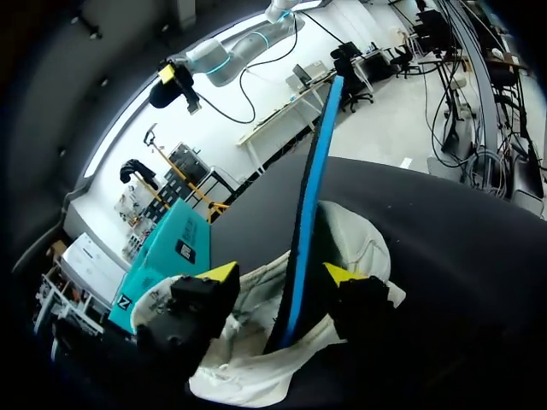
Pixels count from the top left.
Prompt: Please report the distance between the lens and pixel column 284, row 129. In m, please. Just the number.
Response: 3.092

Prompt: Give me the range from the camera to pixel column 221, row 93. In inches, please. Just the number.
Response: 98.7

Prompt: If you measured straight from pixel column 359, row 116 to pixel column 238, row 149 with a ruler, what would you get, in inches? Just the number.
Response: 80.6

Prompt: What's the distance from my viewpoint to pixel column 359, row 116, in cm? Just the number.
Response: 236.1

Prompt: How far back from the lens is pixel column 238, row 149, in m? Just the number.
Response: 2.895

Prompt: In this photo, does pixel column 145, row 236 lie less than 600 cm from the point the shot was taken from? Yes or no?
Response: yes

